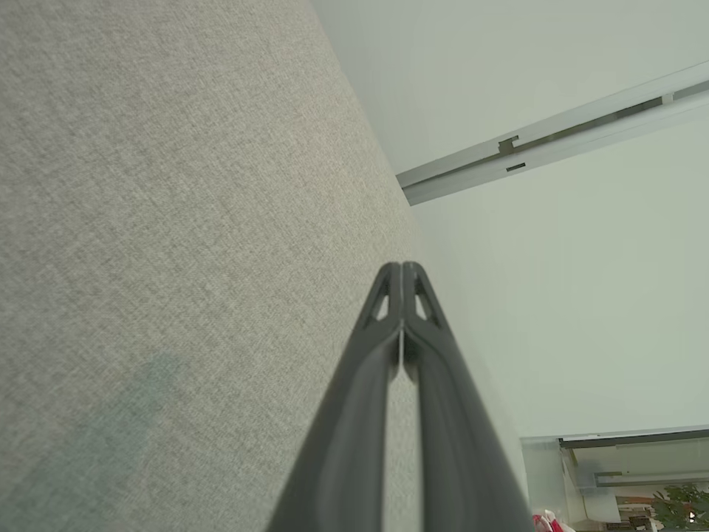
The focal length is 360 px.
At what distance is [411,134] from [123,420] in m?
0.636

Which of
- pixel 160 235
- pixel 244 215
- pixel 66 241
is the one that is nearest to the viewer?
pixel 66 241

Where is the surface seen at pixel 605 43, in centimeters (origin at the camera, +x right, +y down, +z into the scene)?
(38.2, -34.1, 48.7)

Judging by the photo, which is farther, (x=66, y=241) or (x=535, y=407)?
(x=535, y=407)

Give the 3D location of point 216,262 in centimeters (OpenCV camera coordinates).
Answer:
(-6.3, -0.2, 17.4)

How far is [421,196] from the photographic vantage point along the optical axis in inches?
29.00

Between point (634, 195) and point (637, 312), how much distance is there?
303mm

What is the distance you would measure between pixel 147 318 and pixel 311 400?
3.86 inches

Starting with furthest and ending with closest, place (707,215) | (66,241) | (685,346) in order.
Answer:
1. (685,346)
2. (707,215)
3. (66,241)

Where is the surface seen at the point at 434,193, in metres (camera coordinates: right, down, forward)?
(0.168, -0.152, 0.723)

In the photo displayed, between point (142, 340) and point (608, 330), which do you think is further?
point (608, 330)

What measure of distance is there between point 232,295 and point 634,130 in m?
0.695

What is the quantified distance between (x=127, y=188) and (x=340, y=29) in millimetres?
570

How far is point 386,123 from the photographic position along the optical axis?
2.162 feet

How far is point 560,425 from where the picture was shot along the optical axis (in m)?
1.072

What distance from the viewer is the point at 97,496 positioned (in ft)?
0.402

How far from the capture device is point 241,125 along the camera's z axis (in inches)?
8.13

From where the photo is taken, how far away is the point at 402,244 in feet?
1.179

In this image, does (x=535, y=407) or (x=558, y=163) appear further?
(x=535, y=407)

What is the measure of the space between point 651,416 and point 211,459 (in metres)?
1.260

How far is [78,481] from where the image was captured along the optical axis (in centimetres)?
11.9

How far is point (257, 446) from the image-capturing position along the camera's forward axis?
17.2cm

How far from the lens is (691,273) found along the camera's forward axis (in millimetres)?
650
